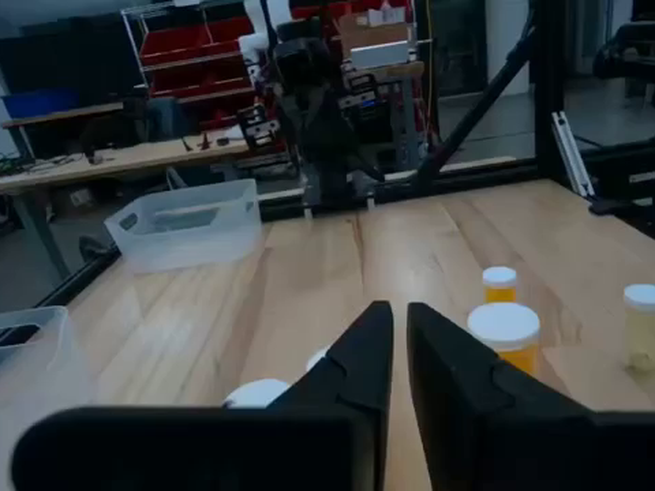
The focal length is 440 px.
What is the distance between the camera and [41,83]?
4129 mm

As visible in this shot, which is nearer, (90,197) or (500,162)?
(500,162)

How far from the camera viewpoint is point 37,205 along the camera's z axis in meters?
2.660

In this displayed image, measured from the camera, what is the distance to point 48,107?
369.6 centimetres

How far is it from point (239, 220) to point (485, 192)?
0.391 metres

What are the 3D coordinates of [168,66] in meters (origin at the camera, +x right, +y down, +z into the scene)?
(-1.193, -1.356, 3.453)

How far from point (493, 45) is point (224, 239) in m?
4.808

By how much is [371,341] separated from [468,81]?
5.117 metres

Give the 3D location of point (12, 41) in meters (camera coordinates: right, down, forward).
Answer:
(-2.709, -1.765, 4.064)

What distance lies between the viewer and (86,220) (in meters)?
3.725

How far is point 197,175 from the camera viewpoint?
8.616ft

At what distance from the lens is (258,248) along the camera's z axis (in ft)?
2.157

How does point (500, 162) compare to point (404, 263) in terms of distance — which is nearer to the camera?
point (404, 263)

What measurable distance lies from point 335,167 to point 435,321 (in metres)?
0.657

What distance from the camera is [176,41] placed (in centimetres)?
353.2

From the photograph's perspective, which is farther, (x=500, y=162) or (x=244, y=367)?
(x=500, y=162)

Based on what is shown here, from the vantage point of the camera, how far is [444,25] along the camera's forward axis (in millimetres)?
4487

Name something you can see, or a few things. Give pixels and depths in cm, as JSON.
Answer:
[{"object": "bottles", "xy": [502, 334], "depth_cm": 27.0}]
